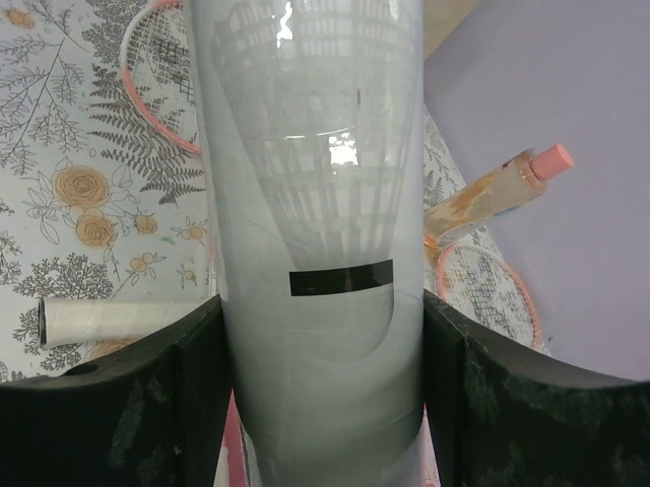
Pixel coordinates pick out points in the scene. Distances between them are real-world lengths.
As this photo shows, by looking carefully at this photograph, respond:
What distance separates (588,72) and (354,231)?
2.051 ft

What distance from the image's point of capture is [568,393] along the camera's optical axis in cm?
5.2

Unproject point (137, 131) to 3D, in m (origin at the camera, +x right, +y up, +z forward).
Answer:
(-0.182, 0.111, 0.375)

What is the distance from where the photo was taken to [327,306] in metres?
0.094

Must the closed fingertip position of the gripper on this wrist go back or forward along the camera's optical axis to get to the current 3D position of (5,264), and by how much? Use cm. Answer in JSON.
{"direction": "forward", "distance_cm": 12.6}

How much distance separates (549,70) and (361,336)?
0.647m

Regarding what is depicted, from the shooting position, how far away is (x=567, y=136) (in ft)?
1.907

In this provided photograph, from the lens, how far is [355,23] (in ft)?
0.272

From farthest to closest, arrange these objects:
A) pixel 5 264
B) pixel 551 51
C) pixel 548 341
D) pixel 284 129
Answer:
pixel 548 341
pixel 551 51
pixel 5 264
pixel 284 129

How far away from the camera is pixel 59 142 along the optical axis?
329 mm

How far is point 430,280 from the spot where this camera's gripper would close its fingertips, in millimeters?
412

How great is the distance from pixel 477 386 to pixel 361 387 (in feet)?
0.097

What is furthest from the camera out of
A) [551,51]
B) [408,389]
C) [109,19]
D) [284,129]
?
[551,51]

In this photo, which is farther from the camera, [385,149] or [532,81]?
[532,81]

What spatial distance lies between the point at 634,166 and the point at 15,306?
27.16 inches

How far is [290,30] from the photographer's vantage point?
80mm

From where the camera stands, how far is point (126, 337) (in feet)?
0.871

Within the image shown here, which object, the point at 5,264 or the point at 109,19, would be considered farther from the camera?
the point at 109,19

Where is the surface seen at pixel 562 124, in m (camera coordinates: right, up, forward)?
(0.345, 0.183, 0.583)

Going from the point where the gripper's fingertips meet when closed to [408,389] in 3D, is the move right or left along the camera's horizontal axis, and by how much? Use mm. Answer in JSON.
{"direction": "right", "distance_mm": 24}

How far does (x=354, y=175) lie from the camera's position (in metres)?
0.089

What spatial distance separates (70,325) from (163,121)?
9.23 inches

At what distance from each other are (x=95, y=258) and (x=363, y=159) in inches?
11.53

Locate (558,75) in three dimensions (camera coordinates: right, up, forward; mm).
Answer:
(336, 253, 577)

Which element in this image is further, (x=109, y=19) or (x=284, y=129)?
(x=109, y=19)

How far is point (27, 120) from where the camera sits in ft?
1.057

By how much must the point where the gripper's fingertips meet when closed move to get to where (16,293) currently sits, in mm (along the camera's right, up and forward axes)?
(-214, -12, 122)
